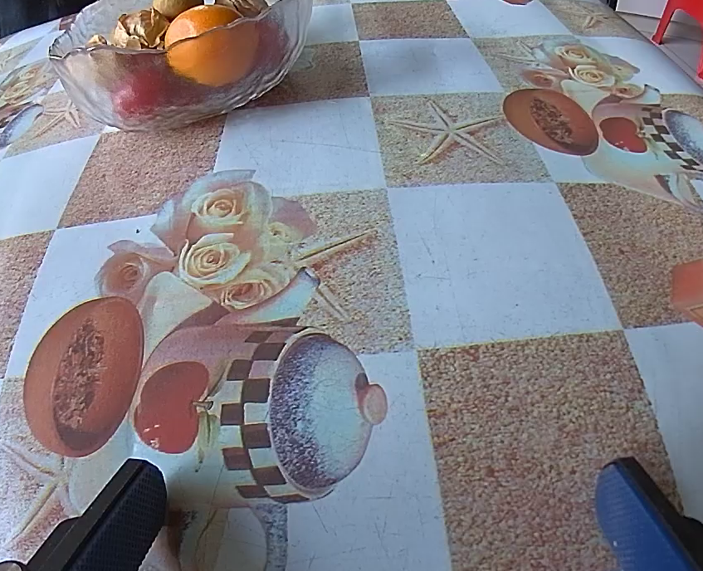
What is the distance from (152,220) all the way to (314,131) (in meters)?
0.07

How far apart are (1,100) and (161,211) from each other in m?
0.21

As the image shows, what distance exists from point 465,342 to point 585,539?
6.1cm

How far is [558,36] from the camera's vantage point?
0.827 ft

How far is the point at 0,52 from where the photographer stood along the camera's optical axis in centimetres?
33.9

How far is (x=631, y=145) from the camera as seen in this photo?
0.616ft

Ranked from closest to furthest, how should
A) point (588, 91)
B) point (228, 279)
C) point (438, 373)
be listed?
point (438, 373)
point (228, 279)
point (588, 91)

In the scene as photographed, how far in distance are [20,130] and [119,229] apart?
13.6 centimetres

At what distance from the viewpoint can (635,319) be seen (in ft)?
0.44

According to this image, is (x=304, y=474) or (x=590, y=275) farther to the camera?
(x=590, y=275)

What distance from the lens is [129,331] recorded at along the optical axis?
14.1 centimetres

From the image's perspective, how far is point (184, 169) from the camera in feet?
0.62

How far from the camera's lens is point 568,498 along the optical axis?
10.4 centimetres

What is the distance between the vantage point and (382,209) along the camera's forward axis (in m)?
0.17

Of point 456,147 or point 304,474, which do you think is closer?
point 304,474

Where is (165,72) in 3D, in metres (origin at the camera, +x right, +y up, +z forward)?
(-0.069, 0.079, 0.168)

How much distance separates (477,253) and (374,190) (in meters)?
0.04

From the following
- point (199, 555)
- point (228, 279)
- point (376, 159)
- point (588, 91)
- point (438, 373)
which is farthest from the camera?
point (588, 91)

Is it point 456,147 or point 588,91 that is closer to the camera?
point 456,147

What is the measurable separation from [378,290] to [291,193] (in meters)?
0.05

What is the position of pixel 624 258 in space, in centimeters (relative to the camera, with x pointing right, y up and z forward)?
(8.9, 1.0, 15.0)

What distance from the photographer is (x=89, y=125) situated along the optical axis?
0.732ft

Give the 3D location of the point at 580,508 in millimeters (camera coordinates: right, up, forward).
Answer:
(53, -52, 102)
